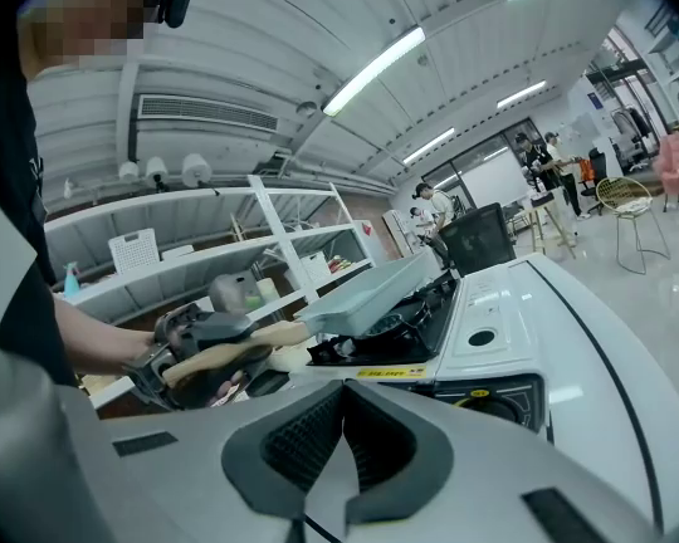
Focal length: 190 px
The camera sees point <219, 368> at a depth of 16.1cm.
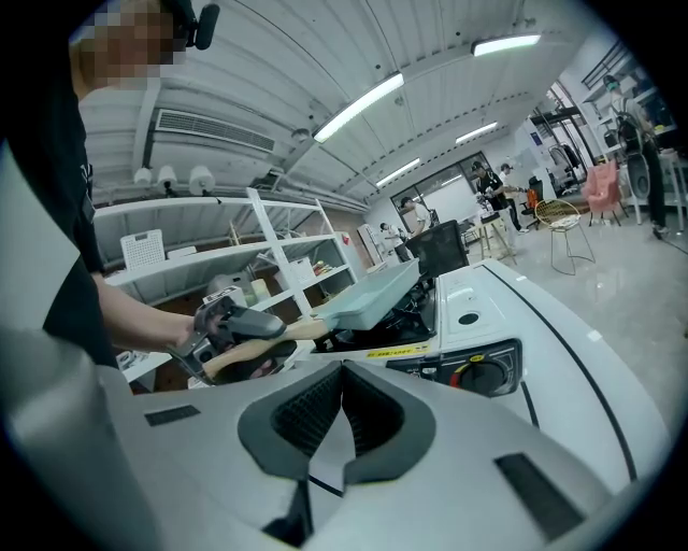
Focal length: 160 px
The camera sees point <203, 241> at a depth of 124.4cm.
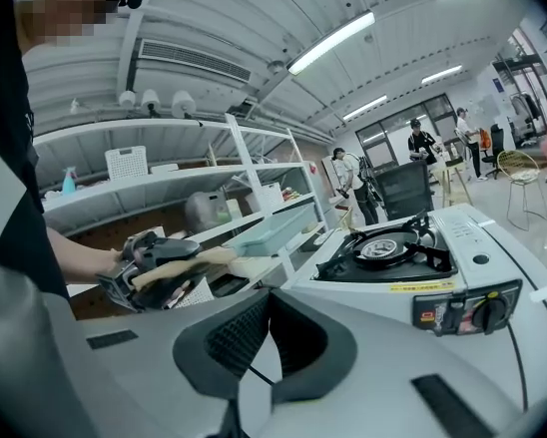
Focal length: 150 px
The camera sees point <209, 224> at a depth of 93.9cm.
